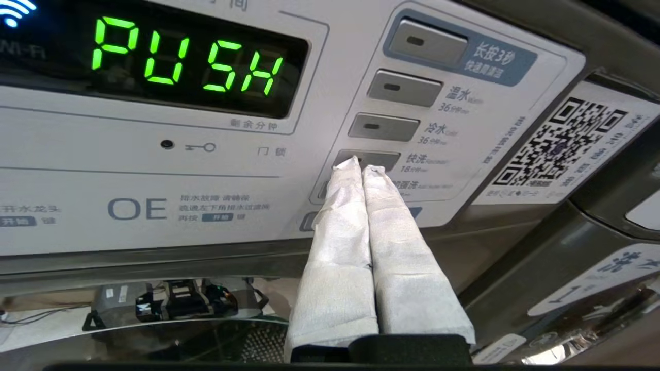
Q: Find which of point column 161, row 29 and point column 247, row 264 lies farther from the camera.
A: point column 247, row 264
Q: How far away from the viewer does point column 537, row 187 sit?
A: about 21.7 cm
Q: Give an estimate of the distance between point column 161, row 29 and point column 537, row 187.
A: about 22.8 cm
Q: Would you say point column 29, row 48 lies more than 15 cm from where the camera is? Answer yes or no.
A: no
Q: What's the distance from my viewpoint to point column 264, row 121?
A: about 10.0 cm
